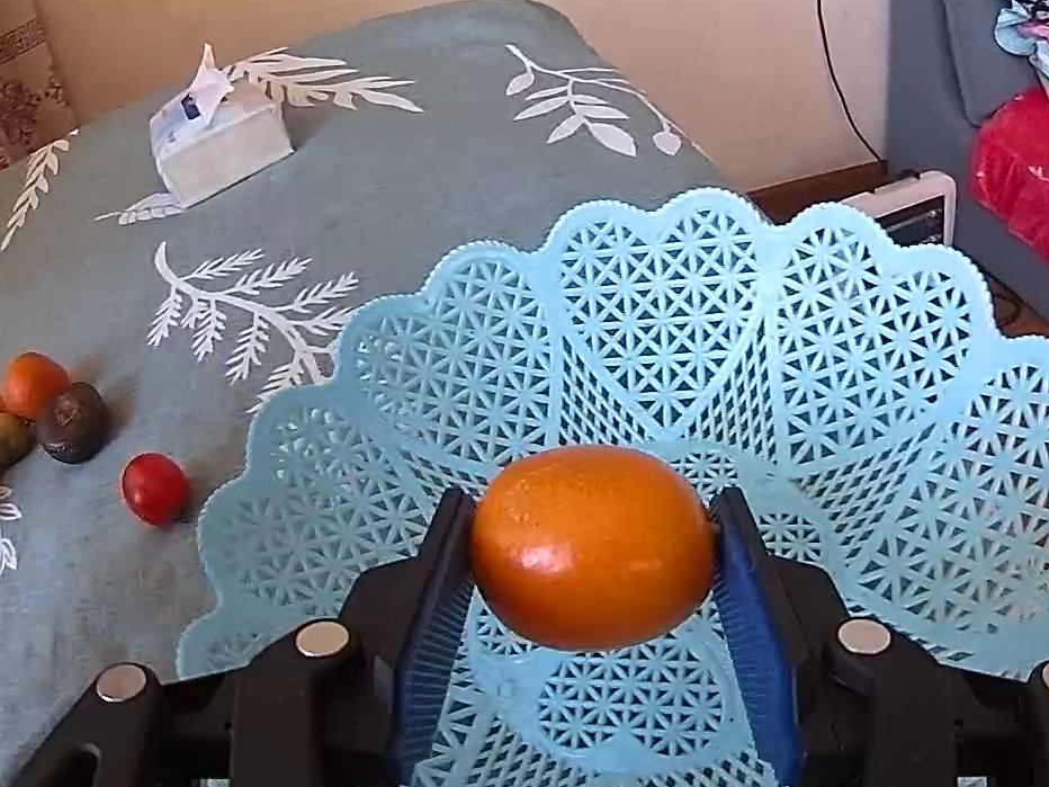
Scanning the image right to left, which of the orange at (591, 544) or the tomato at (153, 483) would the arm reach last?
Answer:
the tomato
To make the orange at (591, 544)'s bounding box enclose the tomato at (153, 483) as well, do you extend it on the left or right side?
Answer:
left
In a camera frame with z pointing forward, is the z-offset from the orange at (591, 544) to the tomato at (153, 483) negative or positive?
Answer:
positive
